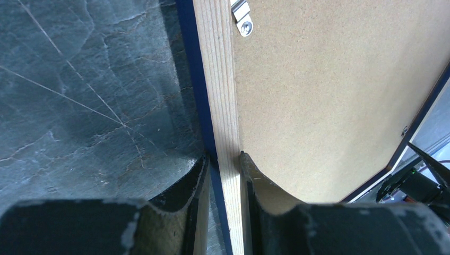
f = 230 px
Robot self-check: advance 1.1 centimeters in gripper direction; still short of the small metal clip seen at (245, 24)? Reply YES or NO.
YES.
